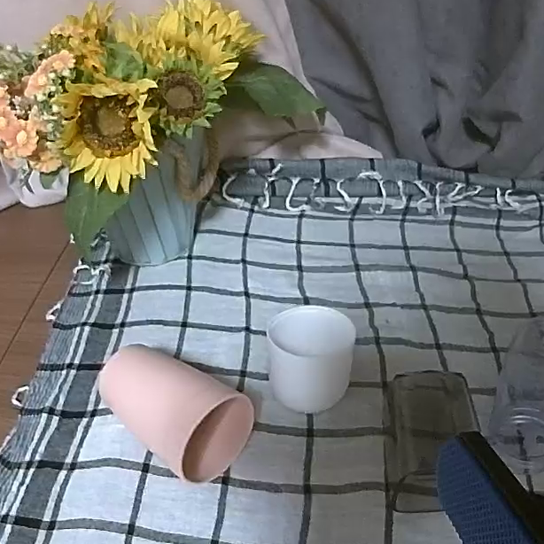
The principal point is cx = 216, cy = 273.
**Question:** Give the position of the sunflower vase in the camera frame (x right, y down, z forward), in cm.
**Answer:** (-6.2, -7.6, 52.9)

